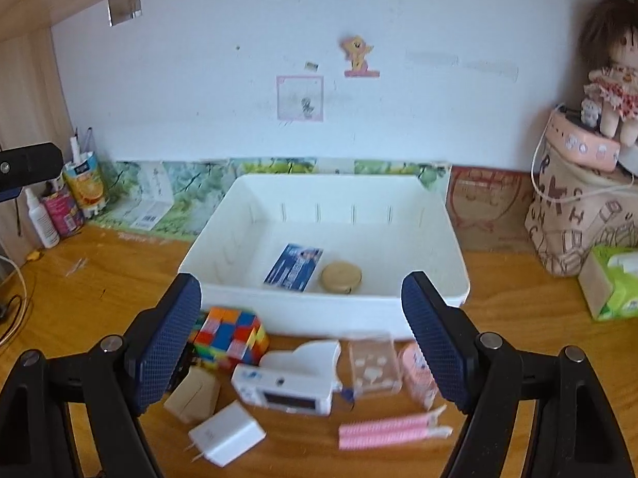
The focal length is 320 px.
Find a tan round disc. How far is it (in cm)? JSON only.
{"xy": [340, 276], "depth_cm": 40.0}
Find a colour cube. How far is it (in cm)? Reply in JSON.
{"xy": [233, 335], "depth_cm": 28.8}
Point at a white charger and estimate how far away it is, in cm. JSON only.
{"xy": [226, 433], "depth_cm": 19.9}
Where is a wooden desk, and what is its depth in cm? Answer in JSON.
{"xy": [529, 322], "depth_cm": 30.2}
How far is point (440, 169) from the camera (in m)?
0.460
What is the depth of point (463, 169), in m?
0.458
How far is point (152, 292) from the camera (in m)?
0.412
